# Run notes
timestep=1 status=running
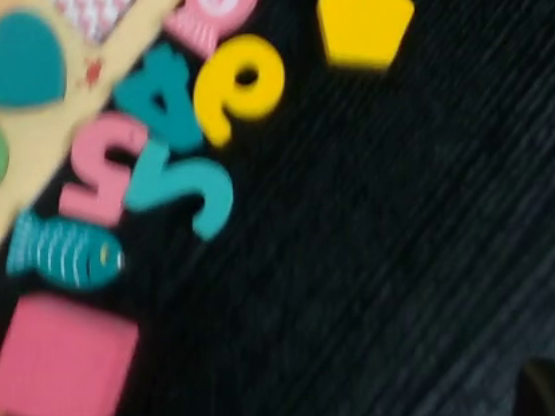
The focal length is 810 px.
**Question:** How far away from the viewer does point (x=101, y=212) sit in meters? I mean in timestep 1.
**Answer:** 0.294 metres

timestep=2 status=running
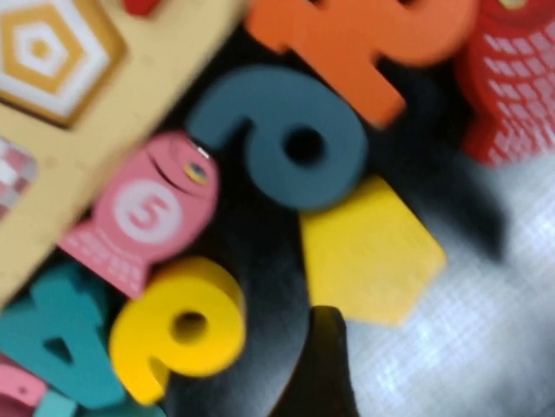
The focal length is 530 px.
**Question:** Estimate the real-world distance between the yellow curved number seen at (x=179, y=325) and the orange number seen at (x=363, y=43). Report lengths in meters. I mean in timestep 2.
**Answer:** 0.080 metres

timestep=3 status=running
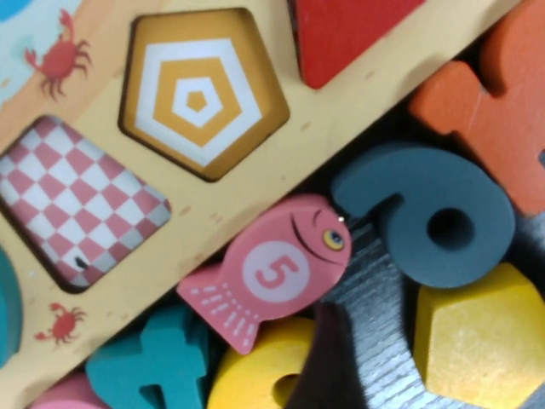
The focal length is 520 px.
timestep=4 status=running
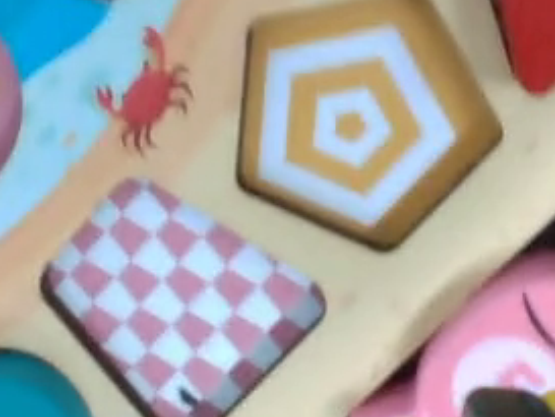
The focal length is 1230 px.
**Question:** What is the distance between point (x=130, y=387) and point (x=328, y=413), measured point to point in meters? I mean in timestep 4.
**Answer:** 0.030 metres

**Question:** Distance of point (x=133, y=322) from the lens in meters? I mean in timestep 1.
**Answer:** 0.291 metres

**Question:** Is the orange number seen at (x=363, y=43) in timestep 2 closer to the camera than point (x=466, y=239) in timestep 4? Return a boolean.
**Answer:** true

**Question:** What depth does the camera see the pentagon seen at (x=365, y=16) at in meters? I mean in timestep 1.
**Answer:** 0.295 metres

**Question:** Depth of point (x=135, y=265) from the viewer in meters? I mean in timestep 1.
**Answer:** 0.293 metres

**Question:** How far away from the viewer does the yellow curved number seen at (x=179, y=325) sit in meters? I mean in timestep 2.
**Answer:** 0.133 metres

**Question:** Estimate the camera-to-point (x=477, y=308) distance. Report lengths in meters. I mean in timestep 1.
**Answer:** 0.291 metres

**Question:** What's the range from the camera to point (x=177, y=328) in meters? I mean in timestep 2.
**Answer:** 0.133 metres

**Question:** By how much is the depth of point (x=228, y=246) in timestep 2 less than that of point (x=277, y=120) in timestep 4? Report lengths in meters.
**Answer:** 0.040 metres

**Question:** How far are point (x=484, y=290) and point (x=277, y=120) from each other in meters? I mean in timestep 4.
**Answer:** 0.037 metres

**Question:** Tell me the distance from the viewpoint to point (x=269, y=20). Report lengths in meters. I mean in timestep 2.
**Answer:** 0.109 metres

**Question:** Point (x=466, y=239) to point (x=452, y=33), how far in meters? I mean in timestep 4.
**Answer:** 0.028 metres

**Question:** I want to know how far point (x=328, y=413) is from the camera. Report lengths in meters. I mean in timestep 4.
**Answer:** 0.180 metres

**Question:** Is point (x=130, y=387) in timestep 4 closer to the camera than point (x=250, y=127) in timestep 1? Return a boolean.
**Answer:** true

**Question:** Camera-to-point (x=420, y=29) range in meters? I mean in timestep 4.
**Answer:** 0.165 metres

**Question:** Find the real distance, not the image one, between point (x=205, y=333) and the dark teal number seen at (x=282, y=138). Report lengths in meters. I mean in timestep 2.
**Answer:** 0.053 metres

